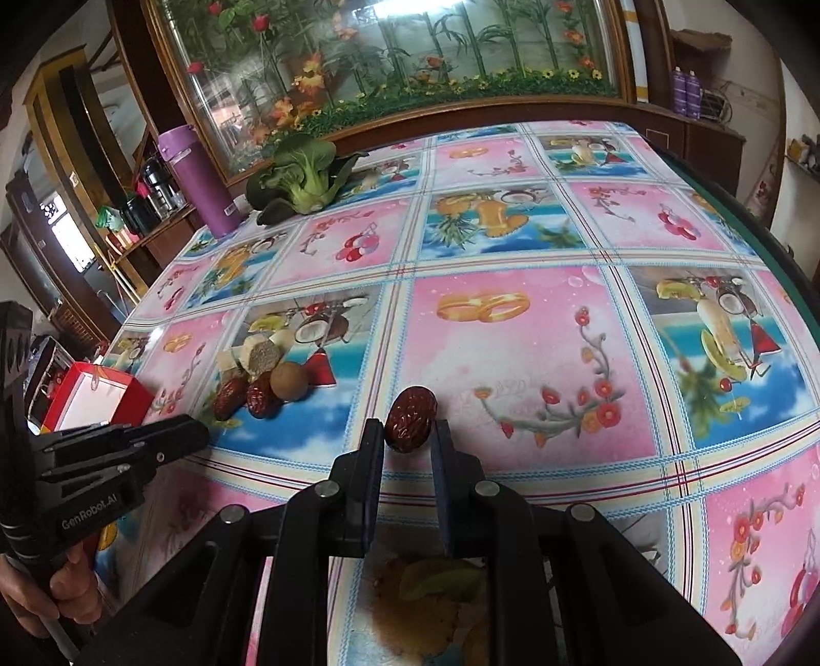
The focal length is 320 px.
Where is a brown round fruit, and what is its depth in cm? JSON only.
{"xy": [288, 378], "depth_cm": 15.9}
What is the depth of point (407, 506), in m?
0.115
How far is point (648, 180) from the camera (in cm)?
23.6
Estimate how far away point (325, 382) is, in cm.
17.0
